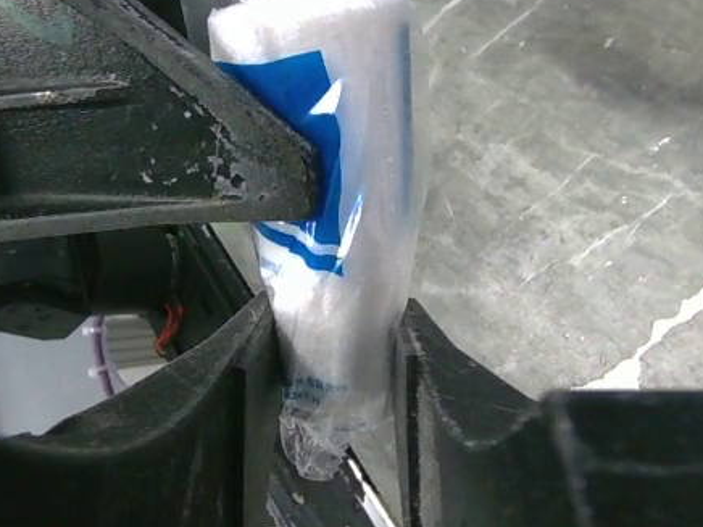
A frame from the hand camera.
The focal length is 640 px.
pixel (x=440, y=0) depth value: 29.9 centimetres
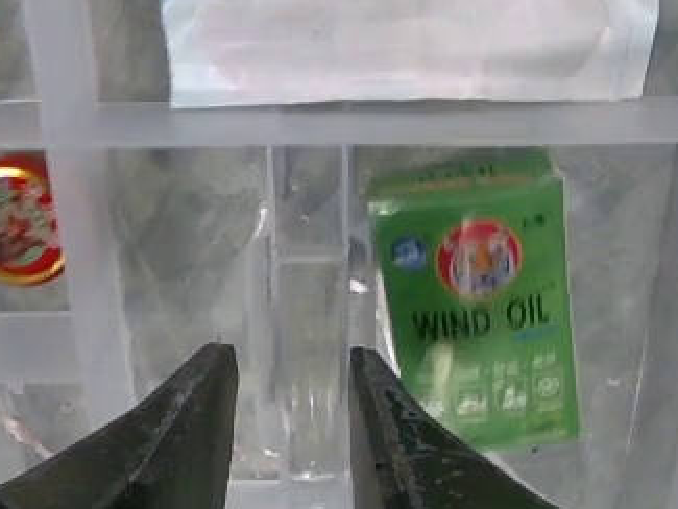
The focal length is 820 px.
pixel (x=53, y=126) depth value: 16.0 centimetres
